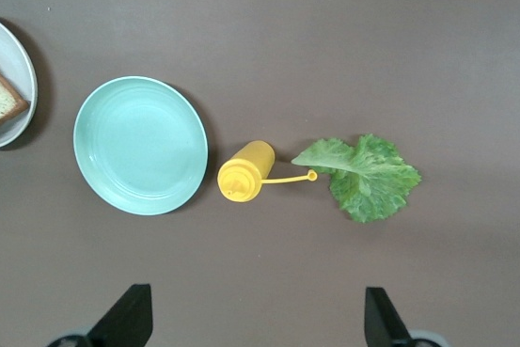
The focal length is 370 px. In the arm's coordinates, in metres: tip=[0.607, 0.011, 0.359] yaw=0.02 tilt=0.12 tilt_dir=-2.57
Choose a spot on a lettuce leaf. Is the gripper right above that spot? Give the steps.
Lettuce leaf: pixel (368, 178)
Going straight down, the gripper lands at: (295, 180)
Offset right in the picture ≈ 0.091 m
Offset up in the picture ≈ -0.023 m
Picture right, in the arm's axes = (cos(yaw), sin(yaw)) = (cos(0.02), sin(0.02)) = (1.000, 0.020)
Picture up, in the arm's axes = (-sin(yaw), cos(yaw)) = (-0.020, 1.000)
Move = offset right · picture right + offset up · picture up = 0.091 · (1.000, 0.020) + (-0.023) · (-0.020, 1.000) = (0.091, -0.021) m
Goal = tip + move = (0.607, 0.011) + (0.091, -0.021) = (0.698, -0.010) m
Distance to move = √(0.091² + (-0.021)²) = 0.093 m
Lined up (within 0.02 m)? 0.093 ≥ 0.02, so no
